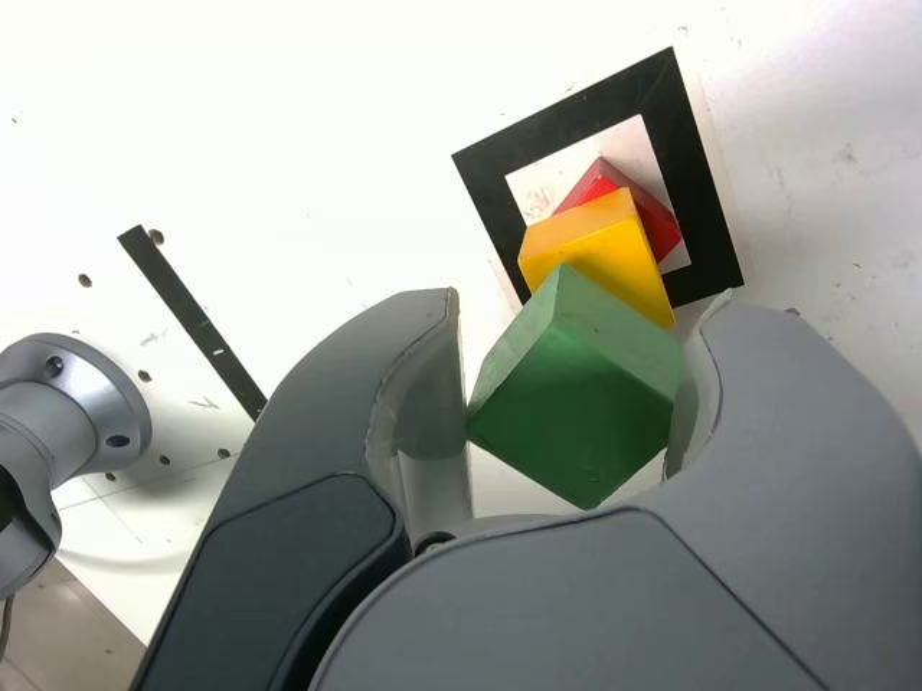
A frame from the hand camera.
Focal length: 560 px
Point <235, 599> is 22 cm above the work surface.
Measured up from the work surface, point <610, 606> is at 22 cm.
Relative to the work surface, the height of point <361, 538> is 21 cm.
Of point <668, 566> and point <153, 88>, point <668, 566> is higher.
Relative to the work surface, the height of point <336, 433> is 19 cm.
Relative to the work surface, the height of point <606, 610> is 22 cm.
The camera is 25 cm above the work surface.
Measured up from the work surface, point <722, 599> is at 22 cm.
